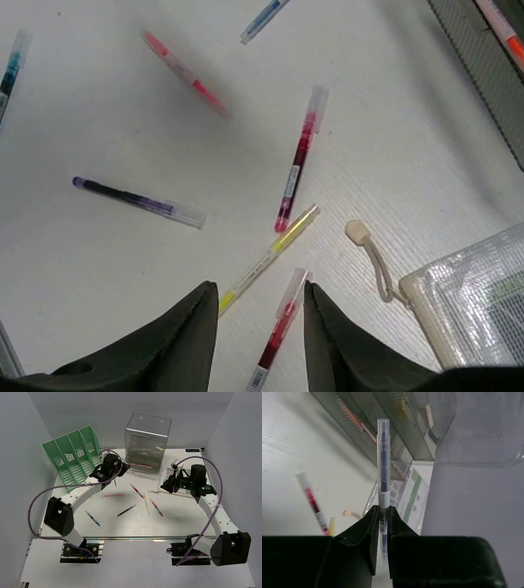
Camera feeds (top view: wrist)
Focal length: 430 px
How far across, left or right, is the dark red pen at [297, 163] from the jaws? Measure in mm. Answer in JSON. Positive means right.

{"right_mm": 22}

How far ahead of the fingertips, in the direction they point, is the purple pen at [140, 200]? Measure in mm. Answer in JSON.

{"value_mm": 198}

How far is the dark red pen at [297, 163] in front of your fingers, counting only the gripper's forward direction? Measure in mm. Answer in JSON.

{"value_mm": 210}

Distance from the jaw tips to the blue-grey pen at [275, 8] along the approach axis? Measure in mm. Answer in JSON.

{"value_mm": 376}

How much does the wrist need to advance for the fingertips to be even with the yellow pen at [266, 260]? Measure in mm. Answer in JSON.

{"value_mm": 133}

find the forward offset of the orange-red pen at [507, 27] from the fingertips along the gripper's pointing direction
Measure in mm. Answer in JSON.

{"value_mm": 236}

